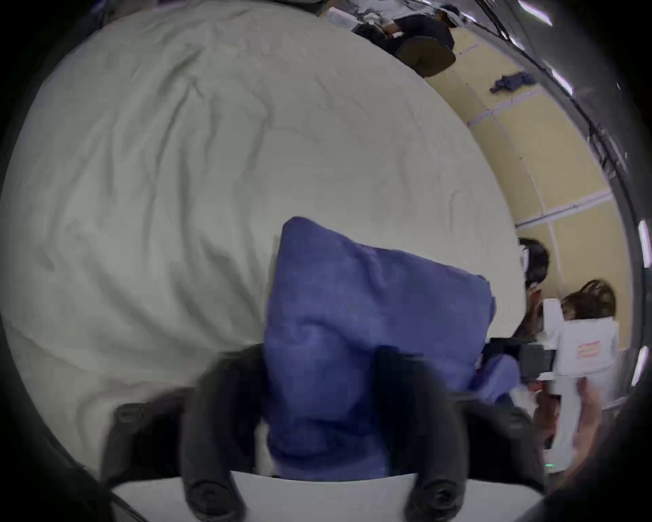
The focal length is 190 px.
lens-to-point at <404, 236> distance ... 15.4 centimetres
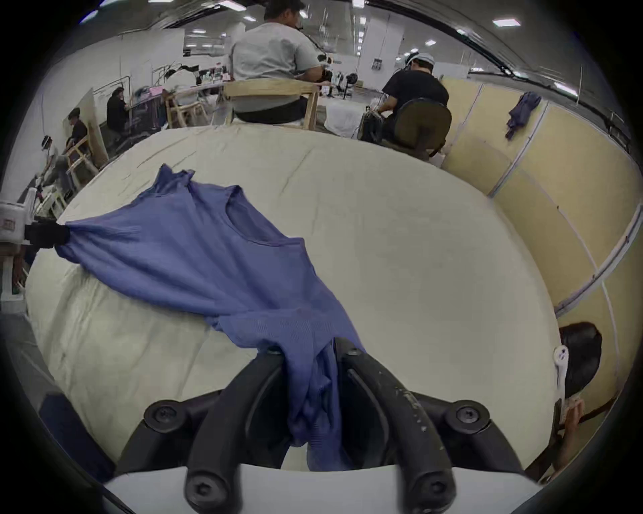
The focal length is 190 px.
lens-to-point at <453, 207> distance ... 50.3 centimetres
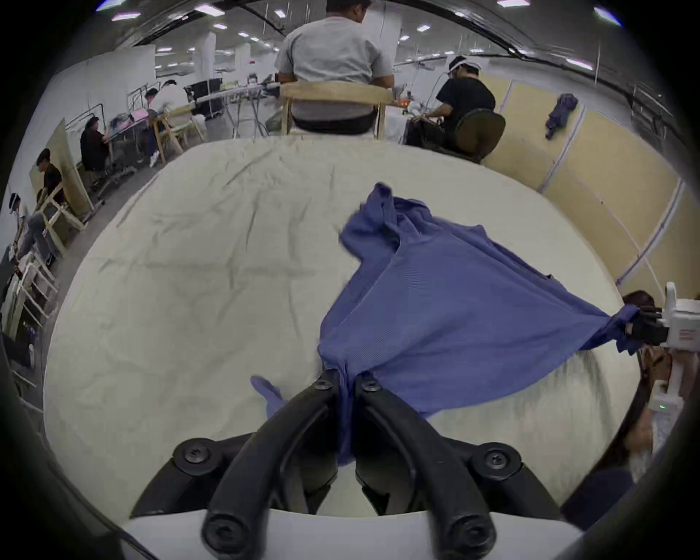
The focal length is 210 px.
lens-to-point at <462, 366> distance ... 17.1 centimetres
